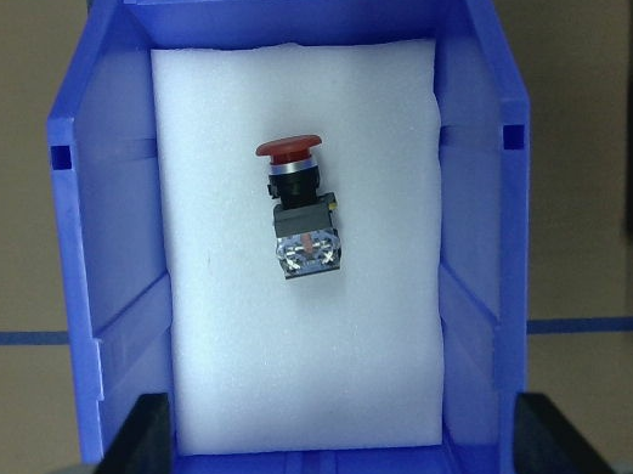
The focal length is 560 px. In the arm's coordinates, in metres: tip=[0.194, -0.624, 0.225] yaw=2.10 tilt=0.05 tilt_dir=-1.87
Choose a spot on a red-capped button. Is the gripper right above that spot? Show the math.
Red-capped button: pixel (300, 215)
Going straight down, the gripper lands at: (335, 270)
Gap right in the image ≈ -0.019 m
Gap up in the image ≈ 0.038 m
Image right, in the arm's axes = (cos(yaw), sin(yaw)) = (cos(2.10), sin(2.10)) = (-0.505, 0.863)
Image up, in the arm's axes = (-sin(yaw), cos(yaw)) = (-0.863, -0.505)
Move = gap right × image right + gap up × image up = -0.019 × (-0.505, 0.863) + 0.038 × (-0.863, -0.505) = (-0.023, -0.036) m
Target = tip + move = (0.194, -0.624) + (-0.023, -0.036) = (0.171, -0.660) m
Distance to move = √((-0.023)² + (-0.036)²) = 0.043 m
Lined up (within 0.02 m)? 0.043 ≥ 0.02, so no
